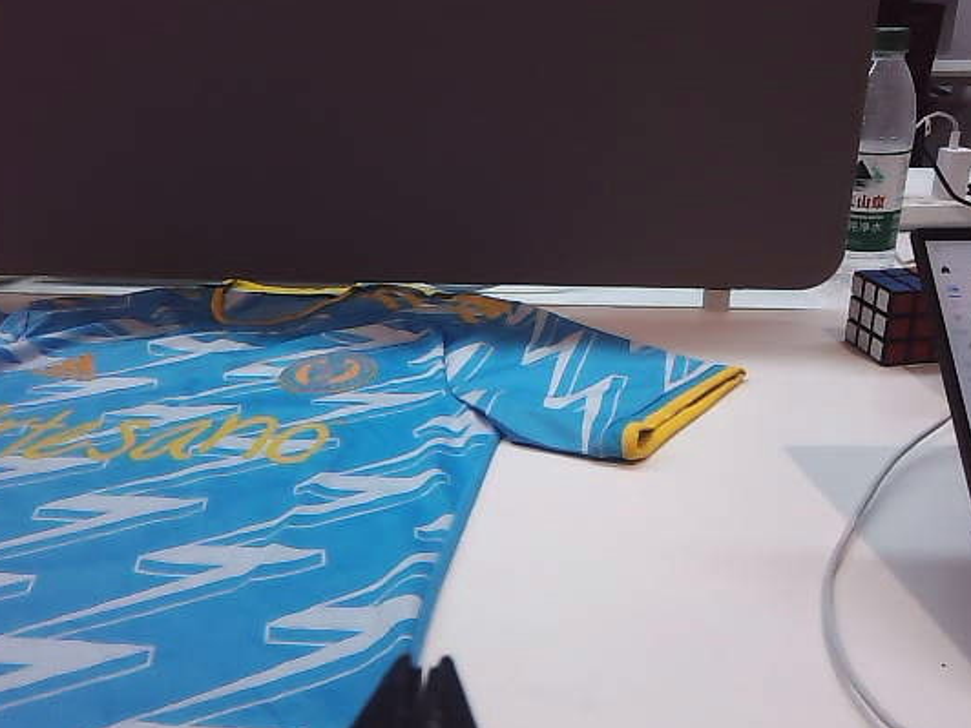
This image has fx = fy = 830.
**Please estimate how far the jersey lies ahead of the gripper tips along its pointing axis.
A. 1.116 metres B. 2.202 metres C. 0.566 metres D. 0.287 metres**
D. 0.287 metres

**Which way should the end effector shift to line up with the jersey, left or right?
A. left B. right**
A. left

